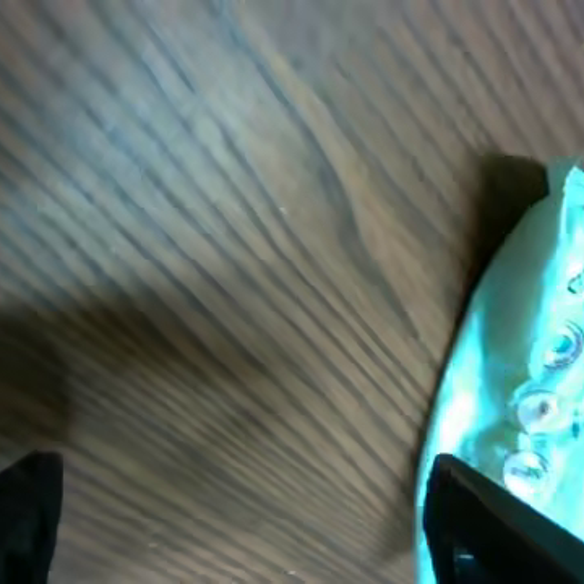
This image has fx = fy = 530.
[request] How much does the wrist need to advance for the fingertips to be even with the teal plastic packet?
[reply] 3.9cm
[request] Does the teal plastic packet appear on the right-hand side relative to the gripper? Answer yes or no.
[reply] yes
[request] Quick one: in the hand's frame, is the teal plastic packet up or down from the tool line, and how far?
[reply] up: 0.9cm
